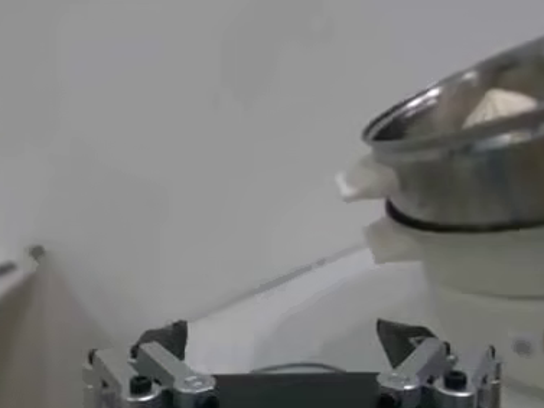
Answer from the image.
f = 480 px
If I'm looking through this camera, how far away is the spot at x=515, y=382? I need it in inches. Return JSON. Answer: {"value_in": 14.4}
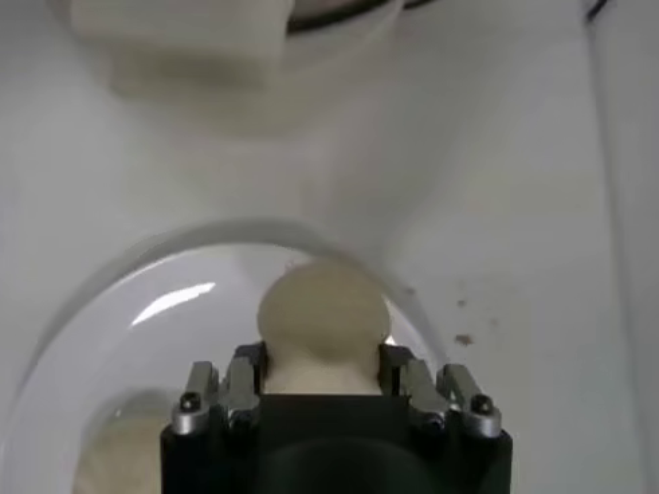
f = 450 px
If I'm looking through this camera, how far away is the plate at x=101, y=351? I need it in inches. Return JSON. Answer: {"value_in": 13.0}
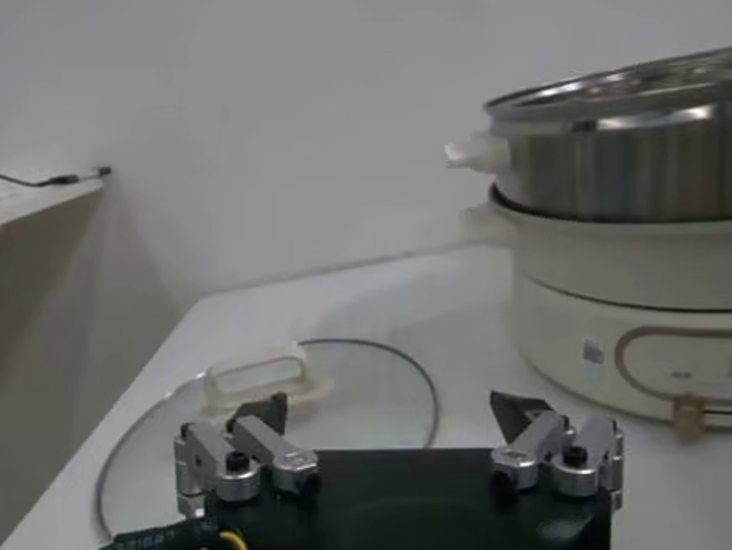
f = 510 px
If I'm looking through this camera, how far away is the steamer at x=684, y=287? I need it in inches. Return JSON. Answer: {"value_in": 11.8}
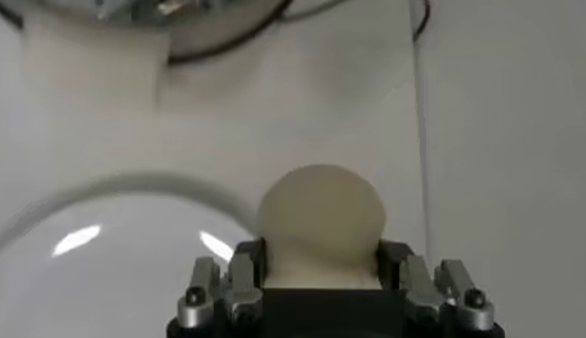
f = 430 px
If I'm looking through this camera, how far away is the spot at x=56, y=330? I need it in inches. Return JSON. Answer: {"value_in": 15.5}
